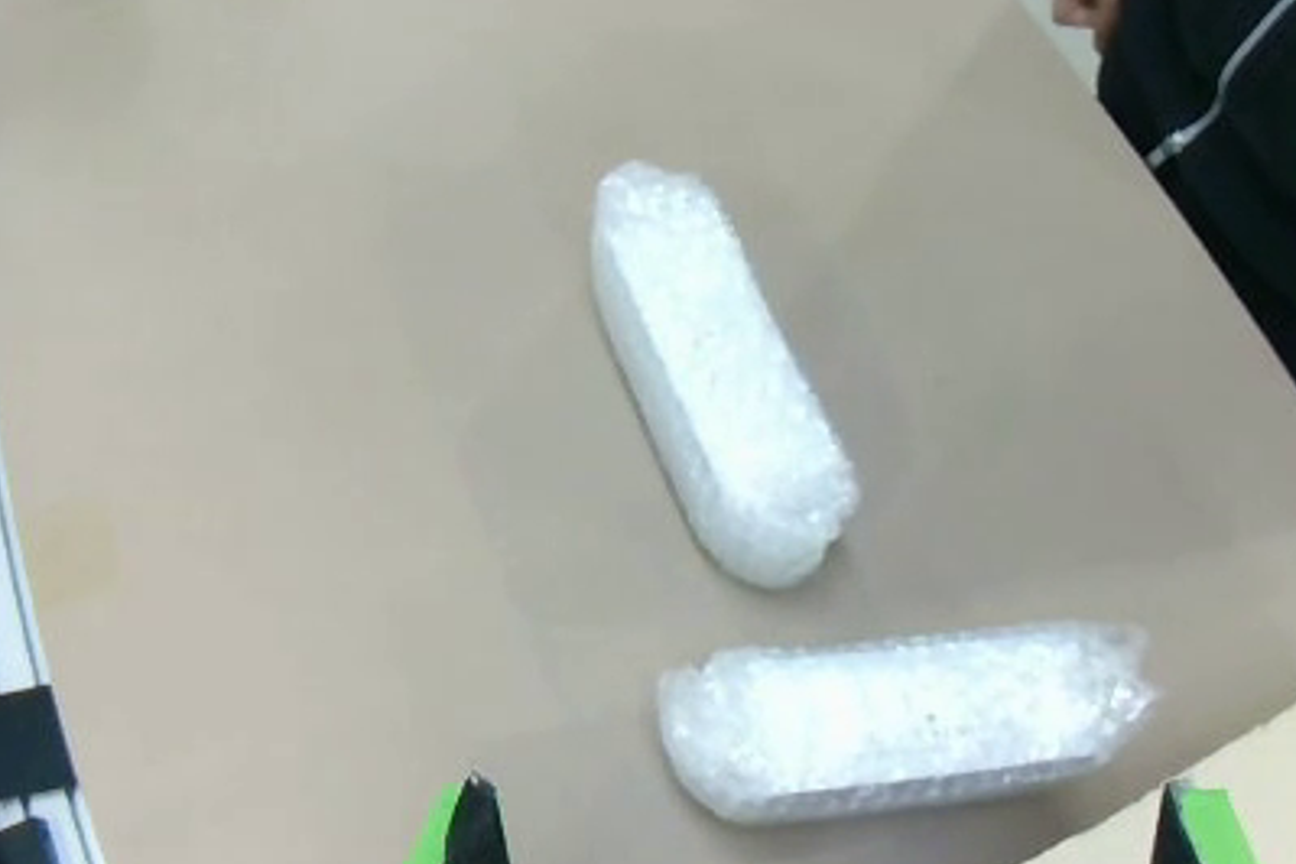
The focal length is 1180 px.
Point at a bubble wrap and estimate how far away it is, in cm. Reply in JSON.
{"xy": [755, 462], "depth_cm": 42.9}
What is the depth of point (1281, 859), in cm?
34.7
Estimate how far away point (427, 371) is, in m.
0.511
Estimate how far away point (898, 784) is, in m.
0.389
